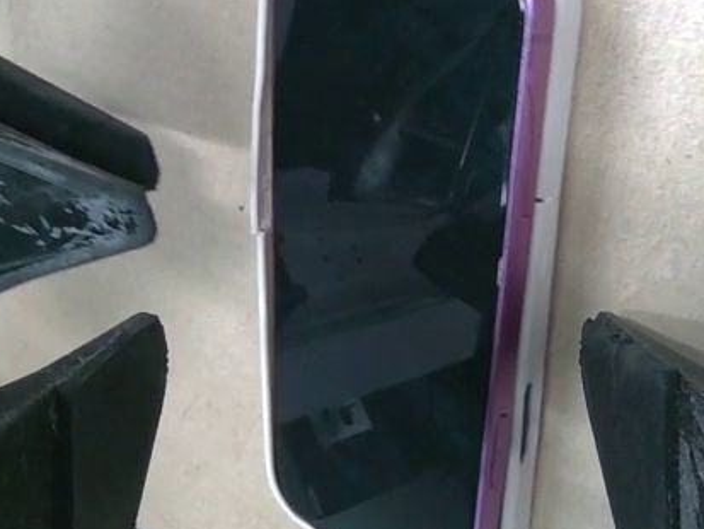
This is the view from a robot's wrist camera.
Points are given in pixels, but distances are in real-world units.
Quick check: how far is the spot at pixel (96, 125) from the spot at pixel (276, 442)?
About 9.3 cm.

Compute the depth of the spot at pixel (398, 386) in camera coordinates.
About 16.3 cm.

quick check: the case at (554, 87) or the spot at pixel (67, 207) closer to cam?
The case at (554, 87).

Of the two, the phone at (396, 224) and the spot at pixel (96, 125), which is closest to the camera?
The phone at (396, 224).

Please report the distance between the lens and the spot at pixel (188, 52).
About 20.5 cm.

Report the depth value at the spot at pixel (536, 432).
About 15.7 cm.

How far does the spot at pixel (276, 442) lie from the point of view of this shot?
About 19.9 cm.

